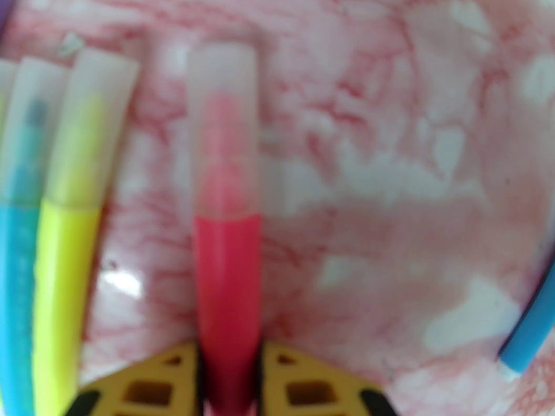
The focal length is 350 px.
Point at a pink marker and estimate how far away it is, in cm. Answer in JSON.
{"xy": [223, 91], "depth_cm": 6.8}
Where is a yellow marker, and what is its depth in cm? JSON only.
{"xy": [104, 78], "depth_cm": 7.2}
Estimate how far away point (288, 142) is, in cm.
8.2
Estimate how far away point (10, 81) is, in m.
0.072
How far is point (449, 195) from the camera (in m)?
0.084
